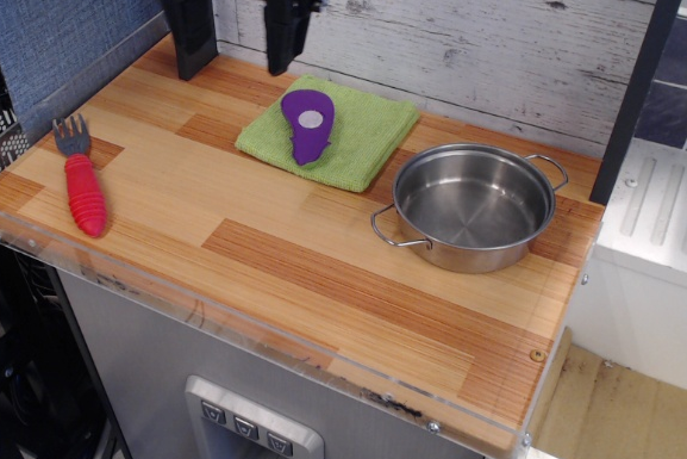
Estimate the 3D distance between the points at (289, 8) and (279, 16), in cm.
0.7
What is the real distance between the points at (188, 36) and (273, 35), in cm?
5.7
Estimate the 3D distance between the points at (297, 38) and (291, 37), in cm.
2.6
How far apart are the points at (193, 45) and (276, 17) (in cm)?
6.8
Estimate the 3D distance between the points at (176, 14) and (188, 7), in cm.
0.9
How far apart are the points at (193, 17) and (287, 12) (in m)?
0.069
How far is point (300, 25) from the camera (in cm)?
38.5
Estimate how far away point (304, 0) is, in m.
0.357
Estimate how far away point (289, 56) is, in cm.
37.5
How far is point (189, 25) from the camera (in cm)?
39.6
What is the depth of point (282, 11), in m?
0.355
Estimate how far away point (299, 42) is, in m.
0.392
